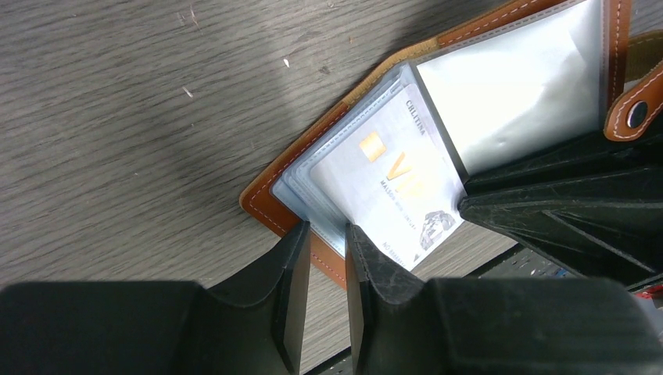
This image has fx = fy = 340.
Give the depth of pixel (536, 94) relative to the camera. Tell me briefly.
Looking through the camera, pixel (536, 94) is about 14.0 cm away.
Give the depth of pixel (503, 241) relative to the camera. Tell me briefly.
Looking through the camera, pixel (503, 241) is about 23.5 cm away.
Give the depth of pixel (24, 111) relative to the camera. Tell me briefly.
Looking through the camera, pixel (24, 111) is about 9.4 cm away.
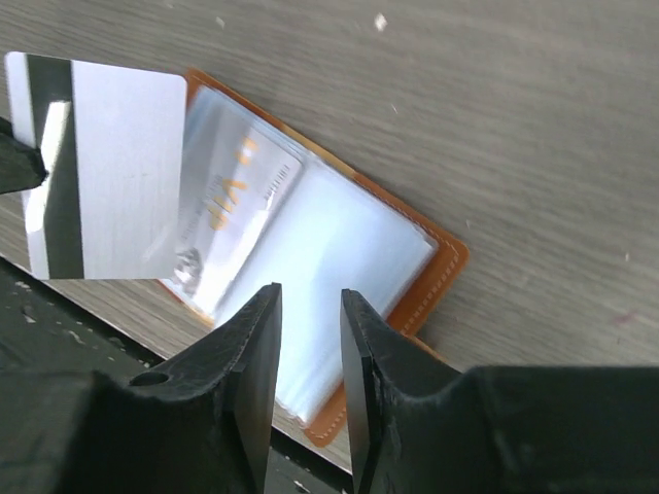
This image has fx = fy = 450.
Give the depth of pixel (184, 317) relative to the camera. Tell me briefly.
Looking through the camera, pixel (184, 317) is about 22.8 cm away.
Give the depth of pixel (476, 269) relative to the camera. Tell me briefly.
Looking through the camera, pixel (476, 269) is about 18.0 cm away.
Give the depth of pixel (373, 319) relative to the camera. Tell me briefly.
Looking through the camera, pixel (373, 319) is about 11.2 cm away.
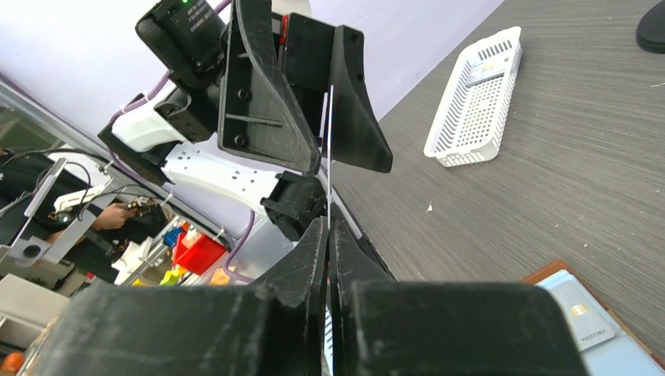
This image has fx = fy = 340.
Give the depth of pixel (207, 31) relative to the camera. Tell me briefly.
Looking through the camera, pixel (207, 31) is about 27.0 cm away.
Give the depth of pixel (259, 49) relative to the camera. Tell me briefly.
Looking through the camera, pixel (259, 49) is about 20.0 cm away.
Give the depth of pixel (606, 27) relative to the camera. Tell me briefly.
Looking through the camera, pixel (606, 27) is about 46.7 cm away.
